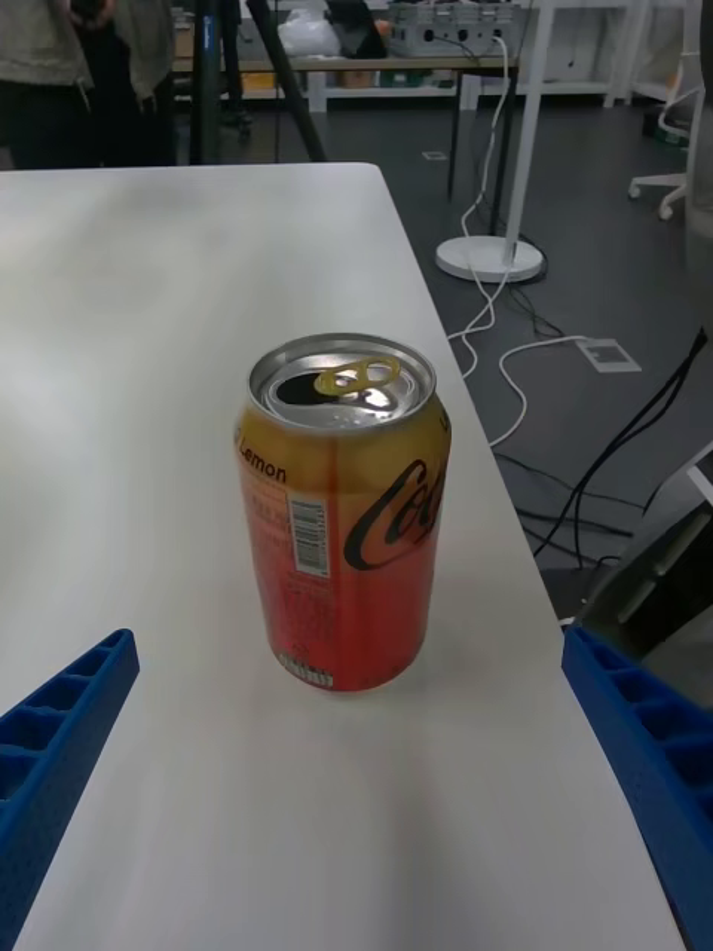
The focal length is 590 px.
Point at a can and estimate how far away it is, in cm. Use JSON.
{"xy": [342, 470], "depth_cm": 15.3}
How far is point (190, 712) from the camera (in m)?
0.219
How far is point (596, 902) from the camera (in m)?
0.173
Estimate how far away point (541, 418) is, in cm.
166.8
